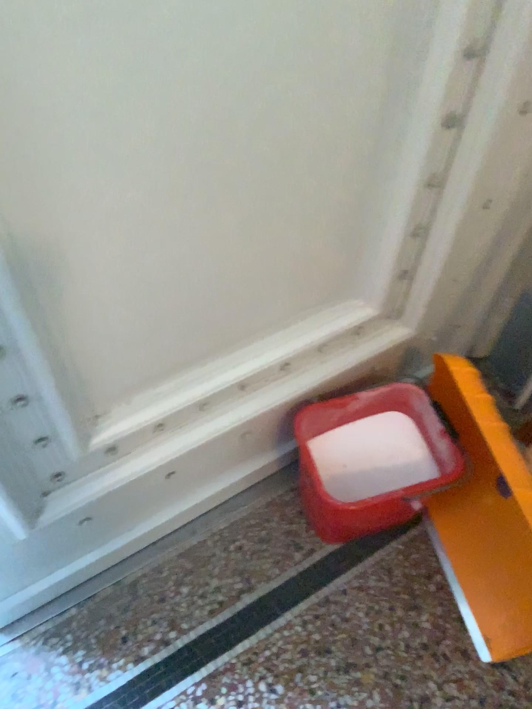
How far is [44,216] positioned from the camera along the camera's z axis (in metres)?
0.63

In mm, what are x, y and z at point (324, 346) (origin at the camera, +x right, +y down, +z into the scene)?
(116, -2, 1143)

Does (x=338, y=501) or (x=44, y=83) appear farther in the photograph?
(x=338, y=501)

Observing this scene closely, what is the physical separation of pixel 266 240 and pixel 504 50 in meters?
0.41

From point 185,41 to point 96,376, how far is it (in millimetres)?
479

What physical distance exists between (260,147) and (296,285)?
29cm

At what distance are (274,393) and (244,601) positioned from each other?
1.46ft

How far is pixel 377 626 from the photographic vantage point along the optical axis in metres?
1.19

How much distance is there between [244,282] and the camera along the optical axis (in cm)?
89

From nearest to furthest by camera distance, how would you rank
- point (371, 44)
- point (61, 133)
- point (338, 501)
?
point (61, 133) → point (371, 44) → point (338, 501)

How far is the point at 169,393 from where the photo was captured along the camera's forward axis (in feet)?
3.18

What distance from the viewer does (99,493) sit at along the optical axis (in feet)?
3.40

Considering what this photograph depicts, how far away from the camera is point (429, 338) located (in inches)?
54.8

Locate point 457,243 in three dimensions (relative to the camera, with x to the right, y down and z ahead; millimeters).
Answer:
(373, -200, 1138)

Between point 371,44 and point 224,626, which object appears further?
point 224,626

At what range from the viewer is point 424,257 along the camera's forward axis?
3.60 ft

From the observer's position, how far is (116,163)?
0.63 metres

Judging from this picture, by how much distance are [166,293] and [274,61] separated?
0.33m

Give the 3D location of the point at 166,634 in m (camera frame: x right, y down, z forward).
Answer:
(-0.20, 0.57, 1.16)

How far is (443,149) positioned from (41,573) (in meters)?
1.05

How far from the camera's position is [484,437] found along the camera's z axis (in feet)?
3.61

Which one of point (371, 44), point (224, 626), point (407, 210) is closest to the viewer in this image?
point (371, 44)

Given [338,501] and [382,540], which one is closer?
[338,501]
